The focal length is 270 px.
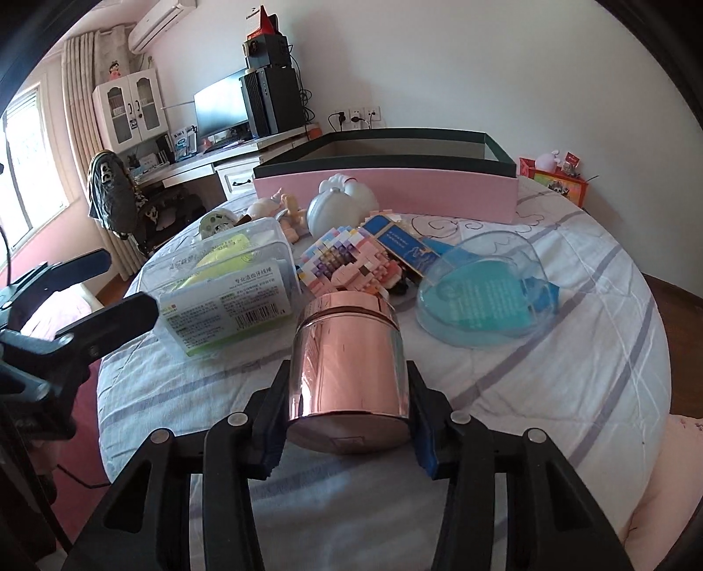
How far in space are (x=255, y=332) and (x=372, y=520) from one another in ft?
0.385

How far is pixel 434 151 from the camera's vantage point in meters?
0.388

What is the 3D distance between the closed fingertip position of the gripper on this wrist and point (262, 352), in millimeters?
50

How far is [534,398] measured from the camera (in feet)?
0.314

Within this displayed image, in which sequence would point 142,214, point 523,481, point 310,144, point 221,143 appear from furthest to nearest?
point 221,143, point 142,214, point 310,144, point 523,481

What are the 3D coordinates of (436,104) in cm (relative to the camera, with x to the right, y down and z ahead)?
(44.3, -96.5, 101.5)

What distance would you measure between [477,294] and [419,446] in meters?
0.092

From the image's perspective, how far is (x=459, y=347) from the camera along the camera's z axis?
0.127 m

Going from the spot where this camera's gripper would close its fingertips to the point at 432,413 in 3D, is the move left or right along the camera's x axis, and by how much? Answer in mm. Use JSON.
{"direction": "right", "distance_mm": 26}

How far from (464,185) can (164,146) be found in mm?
2625

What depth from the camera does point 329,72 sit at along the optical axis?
3.498 feet

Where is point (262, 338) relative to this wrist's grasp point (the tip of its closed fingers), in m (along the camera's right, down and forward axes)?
(-0.049, -0.015, 0.021)

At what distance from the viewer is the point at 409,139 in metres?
0.389

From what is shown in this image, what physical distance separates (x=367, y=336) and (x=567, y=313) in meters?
0.135

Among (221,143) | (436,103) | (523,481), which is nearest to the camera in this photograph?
(523,481)

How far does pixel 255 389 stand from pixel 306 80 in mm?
1634

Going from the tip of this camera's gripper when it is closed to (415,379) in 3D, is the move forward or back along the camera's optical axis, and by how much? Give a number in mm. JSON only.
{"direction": "back", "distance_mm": 34}

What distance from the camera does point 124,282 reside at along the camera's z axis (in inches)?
69.73

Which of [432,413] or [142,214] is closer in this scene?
[432,413]

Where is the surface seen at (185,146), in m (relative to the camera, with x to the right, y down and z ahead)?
(-1.310, -1.262, 1.650)

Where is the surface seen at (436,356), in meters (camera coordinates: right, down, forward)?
(0.044, 0.027, 0.126)

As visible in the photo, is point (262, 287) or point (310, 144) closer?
point (262, 287)

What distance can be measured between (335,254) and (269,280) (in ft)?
0.136

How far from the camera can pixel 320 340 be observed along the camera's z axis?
89 mm

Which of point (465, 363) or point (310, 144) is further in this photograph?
point (310, 144)

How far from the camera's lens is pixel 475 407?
0.101 m

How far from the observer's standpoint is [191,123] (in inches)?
61.15
